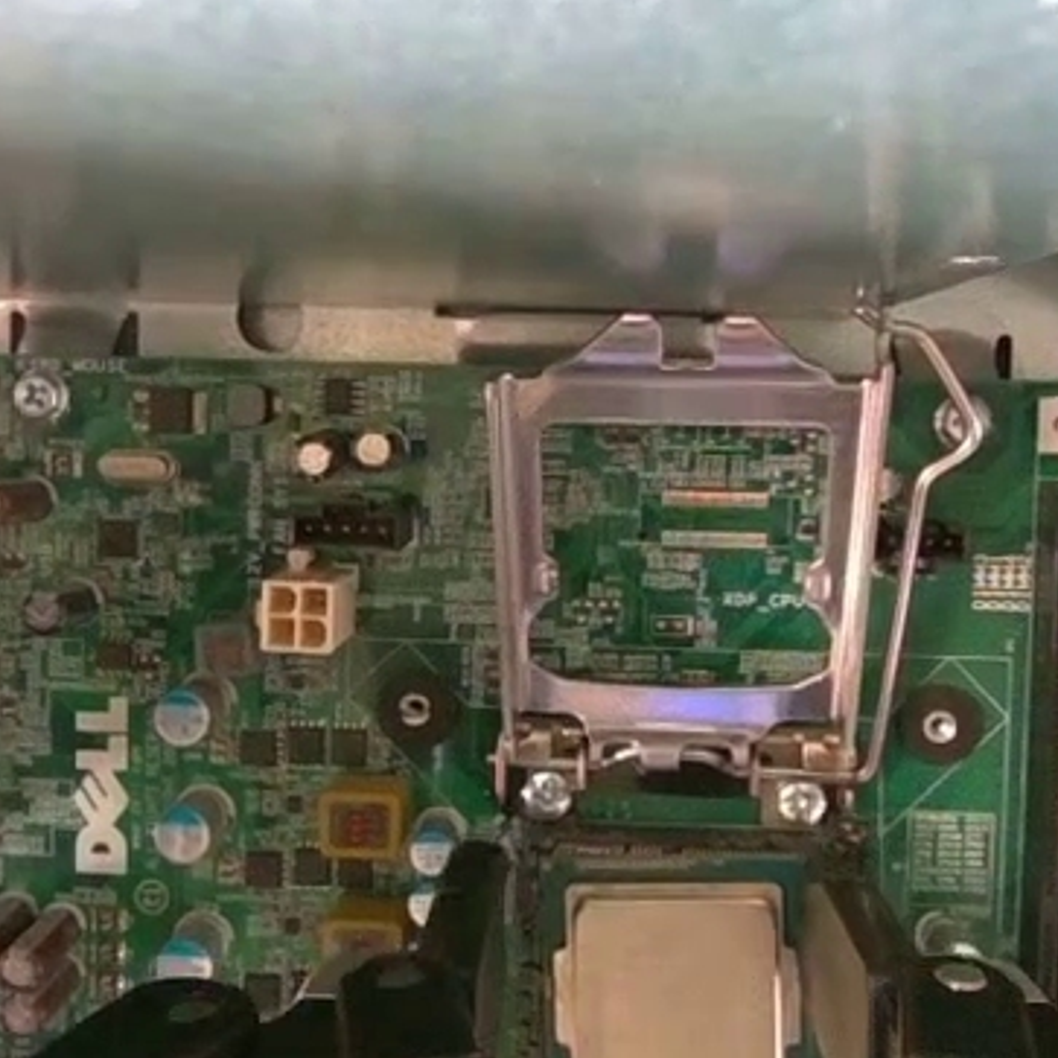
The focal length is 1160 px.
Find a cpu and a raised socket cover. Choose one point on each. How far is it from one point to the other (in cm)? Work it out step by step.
Cpu: pixel (674, 992), depth ≈ 15.6 cm
Raised socket cover: pixel (680, 566), depth ≈ 16.5 cm
Offset in the image plane ≈ 5.7 cm
Depth offset = 16.5 - 15.6 = 0.9 cm
Total distance = √(offset in the image plane² + depth offset²) = √(5.7² + 0.9²) = 5.8 cm
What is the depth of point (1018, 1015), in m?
0.103
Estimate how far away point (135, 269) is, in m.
0.127
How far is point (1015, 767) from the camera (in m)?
0.164
